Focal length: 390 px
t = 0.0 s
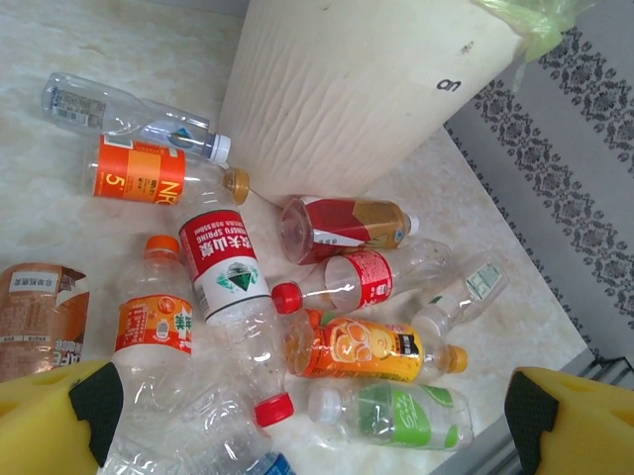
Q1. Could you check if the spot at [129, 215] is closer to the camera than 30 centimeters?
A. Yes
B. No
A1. B

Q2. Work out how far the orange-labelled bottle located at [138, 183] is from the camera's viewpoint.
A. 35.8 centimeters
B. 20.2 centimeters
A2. A

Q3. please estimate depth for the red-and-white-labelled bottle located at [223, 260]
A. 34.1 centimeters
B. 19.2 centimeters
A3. A

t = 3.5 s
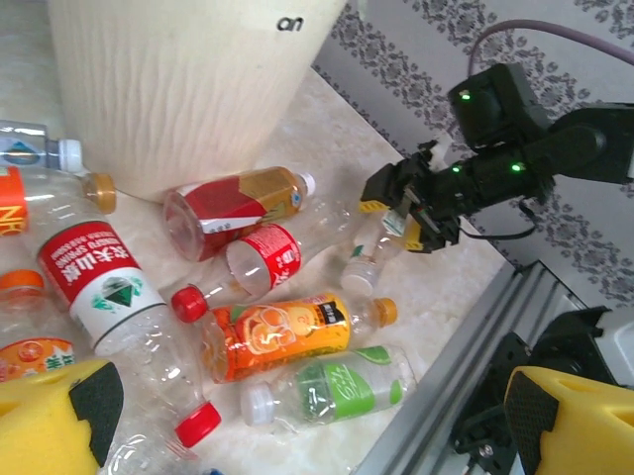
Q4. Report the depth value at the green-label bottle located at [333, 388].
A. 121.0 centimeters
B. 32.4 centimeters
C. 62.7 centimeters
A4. B

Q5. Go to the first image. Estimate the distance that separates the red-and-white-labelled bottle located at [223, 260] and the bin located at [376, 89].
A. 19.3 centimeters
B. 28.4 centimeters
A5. A

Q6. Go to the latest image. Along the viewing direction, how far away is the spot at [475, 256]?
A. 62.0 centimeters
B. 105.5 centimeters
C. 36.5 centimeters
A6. A

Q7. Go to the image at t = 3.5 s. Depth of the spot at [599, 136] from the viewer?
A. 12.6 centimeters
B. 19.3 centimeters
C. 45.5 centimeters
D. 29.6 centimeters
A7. D

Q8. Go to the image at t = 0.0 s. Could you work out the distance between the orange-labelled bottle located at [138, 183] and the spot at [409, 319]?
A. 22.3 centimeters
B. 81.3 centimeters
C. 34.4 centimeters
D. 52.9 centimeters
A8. C

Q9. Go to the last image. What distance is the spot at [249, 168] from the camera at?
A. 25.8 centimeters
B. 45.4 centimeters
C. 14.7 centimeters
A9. B

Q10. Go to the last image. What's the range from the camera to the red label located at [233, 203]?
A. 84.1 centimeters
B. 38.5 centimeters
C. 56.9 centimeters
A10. B

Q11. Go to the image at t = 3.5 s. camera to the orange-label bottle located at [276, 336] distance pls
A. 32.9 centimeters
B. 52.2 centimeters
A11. A

